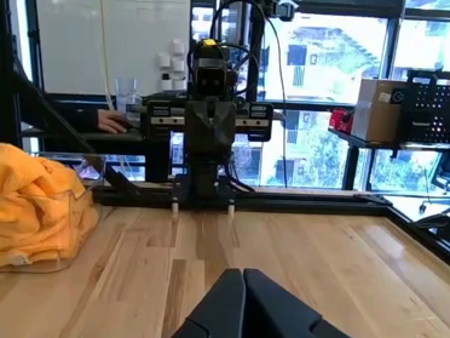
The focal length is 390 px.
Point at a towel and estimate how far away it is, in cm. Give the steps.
Location: (28, 223)
Endpoints: (24, 152), (24, 264)
Size in pixels = 264 − 152 = 112 px
Physical size ≈ 14.2 cm
Depth = focal length × physical size ÷ size in pixels = 390 × 14.2 ÷ 112 = 49.4 cm
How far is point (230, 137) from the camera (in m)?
0.56
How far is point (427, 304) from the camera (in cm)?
47.1
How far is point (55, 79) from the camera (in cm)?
275.6
